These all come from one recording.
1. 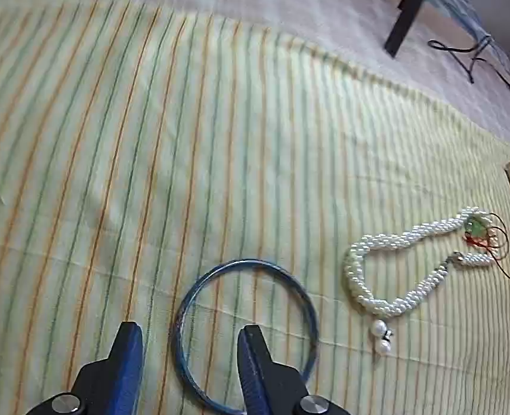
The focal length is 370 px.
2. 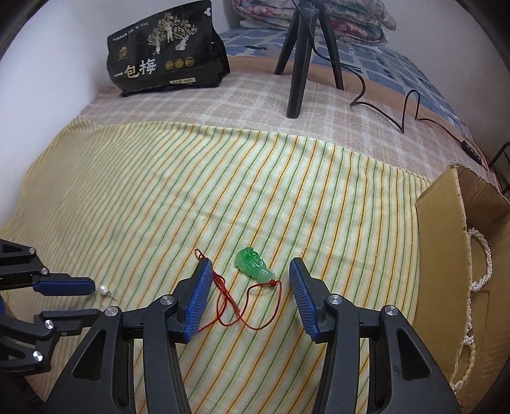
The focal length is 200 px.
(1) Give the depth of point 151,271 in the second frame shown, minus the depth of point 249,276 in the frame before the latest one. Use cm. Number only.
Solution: -3.5
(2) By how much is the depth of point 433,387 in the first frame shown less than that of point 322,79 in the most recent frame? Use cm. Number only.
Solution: 7.1
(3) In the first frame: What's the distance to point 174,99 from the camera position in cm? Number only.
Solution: 18.2
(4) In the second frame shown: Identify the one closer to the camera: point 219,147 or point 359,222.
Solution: point 359,222
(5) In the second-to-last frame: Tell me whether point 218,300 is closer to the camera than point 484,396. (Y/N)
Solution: Y
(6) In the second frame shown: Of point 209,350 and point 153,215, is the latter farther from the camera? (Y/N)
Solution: Y
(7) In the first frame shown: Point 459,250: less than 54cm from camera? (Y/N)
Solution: Y
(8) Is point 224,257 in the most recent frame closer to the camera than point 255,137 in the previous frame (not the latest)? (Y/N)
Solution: Y
